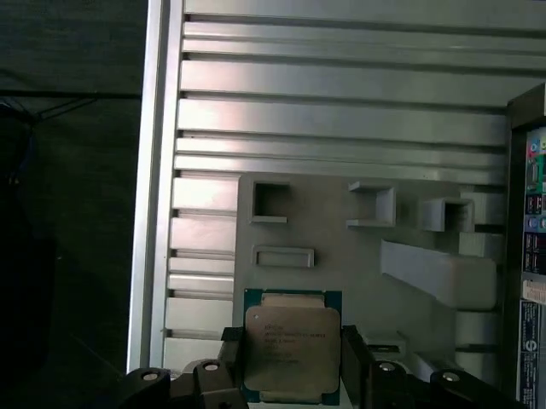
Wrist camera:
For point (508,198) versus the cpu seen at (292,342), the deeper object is point (508,198).
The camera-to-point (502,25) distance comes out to 34.0 centimetres.
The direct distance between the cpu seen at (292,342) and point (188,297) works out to 20.9 centimetres.
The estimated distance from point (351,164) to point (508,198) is 15.2 centimetres.
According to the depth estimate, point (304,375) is 15.0 centimetres from the camera.
